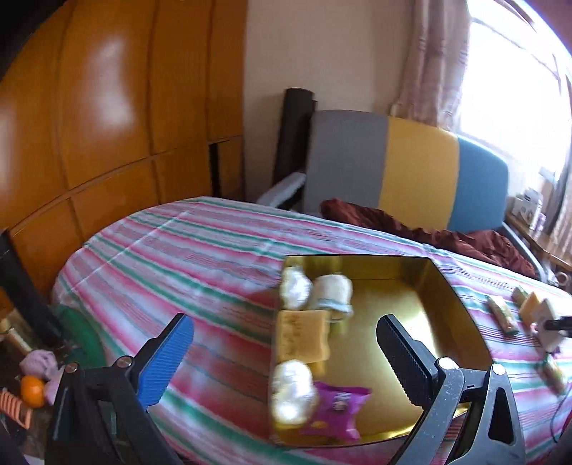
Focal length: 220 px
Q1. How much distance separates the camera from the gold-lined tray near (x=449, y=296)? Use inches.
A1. 11 in

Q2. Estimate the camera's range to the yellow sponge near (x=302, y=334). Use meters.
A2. 0.24 m

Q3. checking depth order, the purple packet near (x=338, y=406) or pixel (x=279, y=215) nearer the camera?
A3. the purple packet near (x=338, y=406)

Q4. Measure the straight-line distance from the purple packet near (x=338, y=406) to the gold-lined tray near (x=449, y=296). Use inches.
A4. 10 in

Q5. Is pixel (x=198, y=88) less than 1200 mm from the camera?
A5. yes

